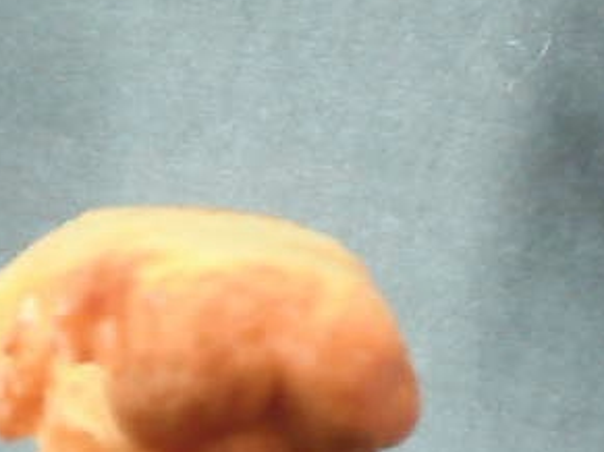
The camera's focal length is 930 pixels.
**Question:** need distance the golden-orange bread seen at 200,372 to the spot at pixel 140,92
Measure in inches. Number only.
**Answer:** 10.9

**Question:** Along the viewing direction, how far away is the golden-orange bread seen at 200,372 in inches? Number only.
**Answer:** 3.3

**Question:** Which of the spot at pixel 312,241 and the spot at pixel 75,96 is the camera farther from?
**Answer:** spot at pixel 75,96

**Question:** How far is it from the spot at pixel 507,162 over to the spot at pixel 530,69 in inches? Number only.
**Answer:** 1.3

